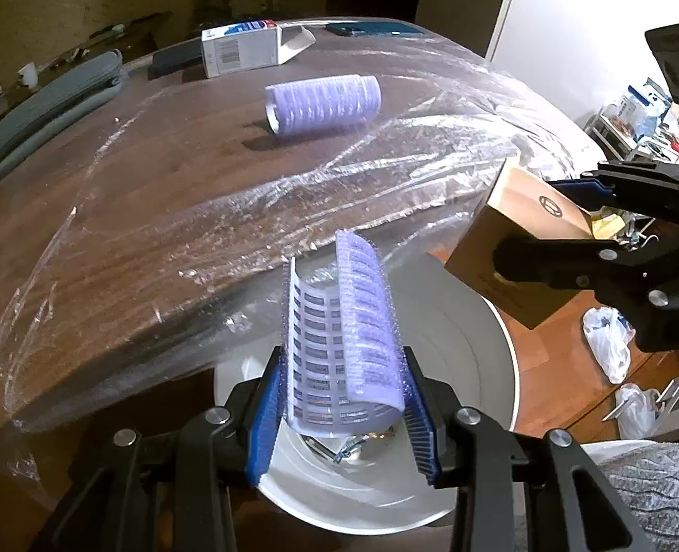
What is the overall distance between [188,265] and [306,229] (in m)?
0.061

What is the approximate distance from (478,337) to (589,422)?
1081 millimetres

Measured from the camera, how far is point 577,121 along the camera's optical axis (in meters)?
0.710

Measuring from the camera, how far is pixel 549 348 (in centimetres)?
98.2

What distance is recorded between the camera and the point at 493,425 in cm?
6.8

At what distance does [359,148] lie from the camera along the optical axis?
0.193 metres

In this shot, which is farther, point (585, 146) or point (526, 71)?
point (526, 71)

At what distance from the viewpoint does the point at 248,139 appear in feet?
0.635

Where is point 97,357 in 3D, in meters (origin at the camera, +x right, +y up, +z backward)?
(-0.114, -0.037, -0.114)

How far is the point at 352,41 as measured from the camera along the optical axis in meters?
0.324

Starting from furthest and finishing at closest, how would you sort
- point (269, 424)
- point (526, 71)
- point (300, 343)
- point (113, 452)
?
point (526, 71) → point (300, 343) → point (269, 424) → point (113, 452)

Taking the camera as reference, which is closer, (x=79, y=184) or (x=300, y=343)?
(x=300, y=343)

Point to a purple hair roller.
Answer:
(344,337)

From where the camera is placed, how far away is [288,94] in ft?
0.575

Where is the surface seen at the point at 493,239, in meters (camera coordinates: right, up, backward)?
(0.067, 0.016, -0.126)

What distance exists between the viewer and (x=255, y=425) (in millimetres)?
72

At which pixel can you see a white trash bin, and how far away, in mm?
[473, 348], 301 mm

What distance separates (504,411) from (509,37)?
740 mm

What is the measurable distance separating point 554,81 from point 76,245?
996 millimetres
